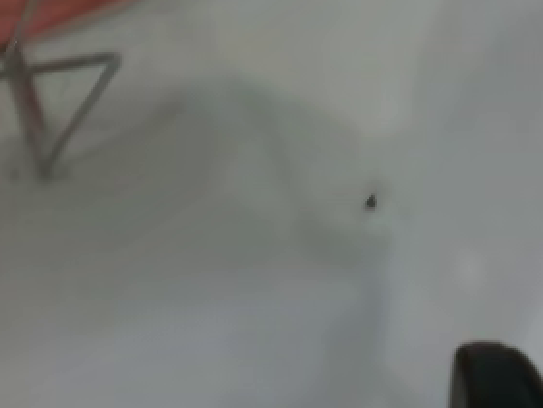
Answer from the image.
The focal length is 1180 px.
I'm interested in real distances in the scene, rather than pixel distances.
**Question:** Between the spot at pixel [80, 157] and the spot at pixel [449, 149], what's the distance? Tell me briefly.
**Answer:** Around 0.099 m, point to point.

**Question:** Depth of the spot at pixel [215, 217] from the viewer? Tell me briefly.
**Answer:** Estimated at 0.285 m.

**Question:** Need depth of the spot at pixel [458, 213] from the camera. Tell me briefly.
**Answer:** Somewhere near 0.310 m.

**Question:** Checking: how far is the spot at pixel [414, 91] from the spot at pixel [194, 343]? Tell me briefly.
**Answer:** ~0.092 m

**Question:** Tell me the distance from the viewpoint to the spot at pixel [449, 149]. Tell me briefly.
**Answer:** Somewhere near 0.313 m.

